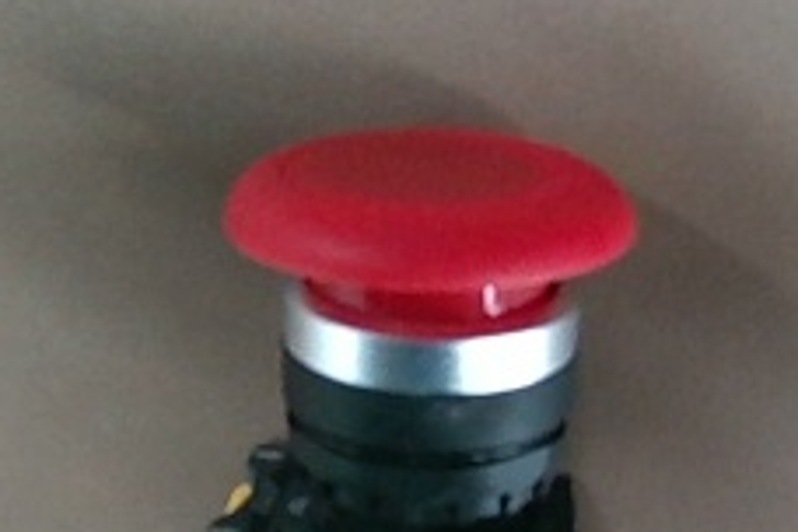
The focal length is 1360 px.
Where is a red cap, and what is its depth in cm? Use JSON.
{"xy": [428, 215], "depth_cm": 12.3}
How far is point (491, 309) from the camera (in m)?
0.128
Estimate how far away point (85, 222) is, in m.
0.153
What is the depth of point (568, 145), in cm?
14.7
